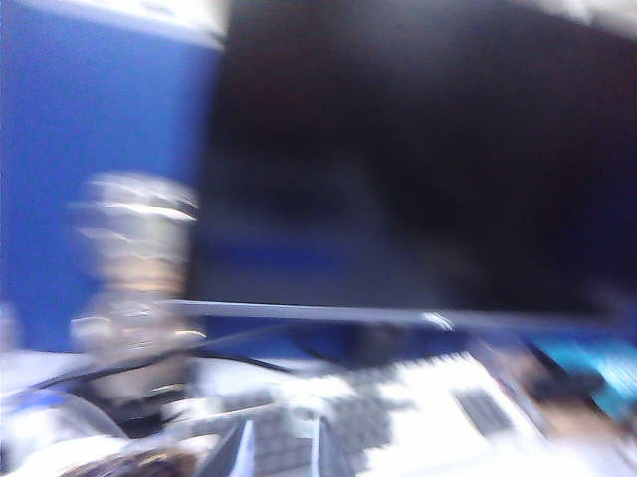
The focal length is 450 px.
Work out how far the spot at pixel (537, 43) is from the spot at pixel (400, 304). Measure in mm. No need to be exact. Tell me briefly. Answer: Somewhere around 300 millimetres.
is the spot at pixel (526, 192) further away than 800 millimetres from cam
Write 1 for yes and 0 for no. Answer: 0
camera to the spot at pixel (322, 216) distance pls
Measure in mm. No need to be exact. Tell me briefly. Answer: 452 millimetres or so.
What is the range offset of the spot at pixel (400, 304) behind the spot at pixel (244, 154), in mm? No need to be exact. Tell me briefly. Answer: Around 113 millimetres deeper.
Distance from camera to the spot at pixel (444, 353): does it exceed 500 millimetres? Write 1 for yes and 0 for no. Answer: 1
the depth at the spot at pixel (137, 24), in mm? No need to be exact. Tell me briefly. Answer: Roughly 465 millimetres from the viewpoint.
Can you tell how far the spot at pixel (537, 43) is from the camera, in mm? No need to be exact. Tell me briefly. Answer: 429 millimetres.
